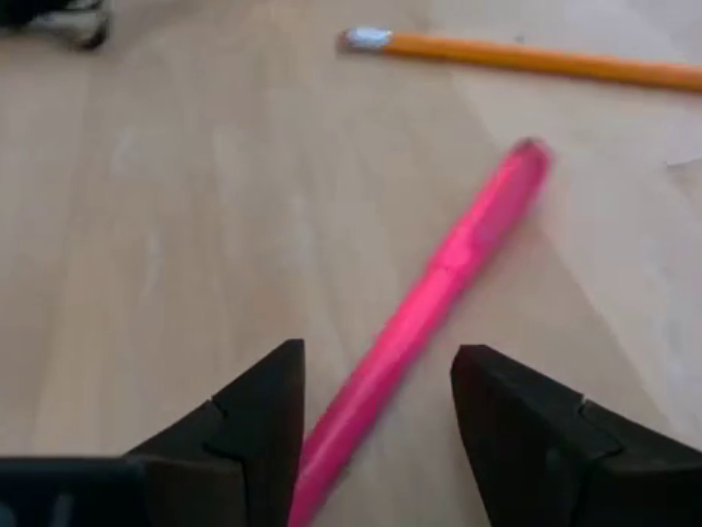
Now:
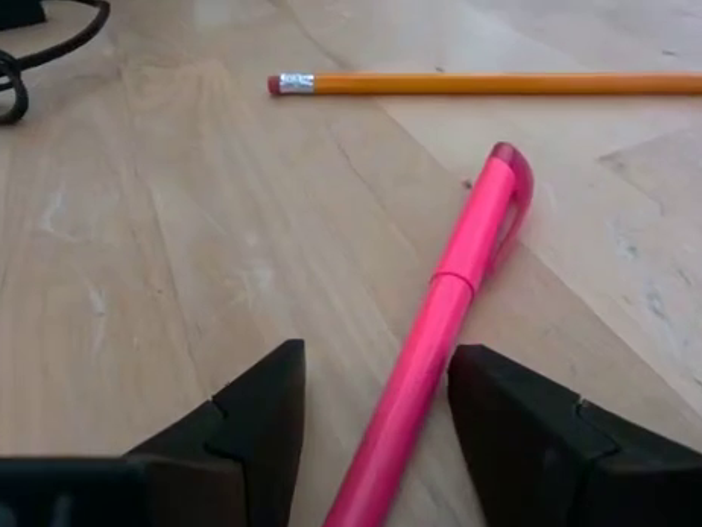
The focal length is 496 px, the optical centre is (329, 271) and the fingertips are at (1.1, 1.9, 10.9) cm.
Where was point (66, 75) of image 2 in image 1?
[150, 0]
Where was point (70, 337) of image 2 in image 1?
[129, 278]
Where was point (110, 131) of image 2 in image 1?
[183, 68]
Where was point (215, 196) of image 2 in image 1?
[270, 153]
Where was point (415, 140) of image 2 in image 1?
[475, 118]
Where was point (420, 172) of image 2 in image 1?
[474, 153]
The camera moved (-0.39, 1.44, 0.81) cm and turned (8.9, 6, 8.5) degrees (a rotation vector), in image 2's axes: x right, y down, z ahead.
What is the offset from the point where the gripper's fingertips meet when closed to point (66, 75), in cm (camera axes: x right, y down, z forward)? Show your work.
Match in image 1: (150, 0)
Lens distortion: small
With the camera's turn undone = (150, 0) rotated by (-8.9, -6, -8.5) degrees = (71, 114)
Parallax in y = 114 - 75 = 39 px
Pixels from centre = 114 - 271 = -157 px
Depth = (focal length * move down - pixels from centre * move ahead) / parallax = (496 * 1.44 - (-157) * 0.81) / 39 = (714.24 - (-127.17)) / 39 = 841.41 / 39 = 21.6 cm
Right of the camera ~ -11.6 cm
Down from the camera ~ -8.7 cm
From the fingertips = (right, down, depth) - fingertips = (-11.6, -8.7, 21.6) - (1.1, 1.9, 10.9) = (-12.7, -10.6, 10.7) cm
Between the fingers? no
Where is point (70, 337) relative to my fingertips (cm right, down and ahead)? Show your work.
Match in image 1: (129, 278)
Lens distortion: small
With the camera's turn undone = (129, 278) rotated by (-8.9, -6, -8.5) degrees = (71, 394)
Parallax in y = 394 - 337 = 57 px
Pixels from centre = 394 - 271 = 123 px
Depth = (focal length * move down - pixels from centre * move ahead) / parallax = (496 * 1.44 - 123 * 0.81) / 57 = (714.24 - 99.63) / 57 = 614.61 / 57 = 10.8 cm
Right of the camera = (x - centre x) * depth / focal length = (70 - 329) * 10.8 / 496 = -5.6 cm
Down from the camera = (y - centre y) * depth / focal length = (337 - 271) * 10.8 / 496 = 1.4 cm
From the fingertips = (right, down, depth) - fingertips = (-5.6, 1.4, 10.8) - (1.1, 1.9, 10.9) = (-6.7, -0.5, -0.1) cm
Between the fingers? no
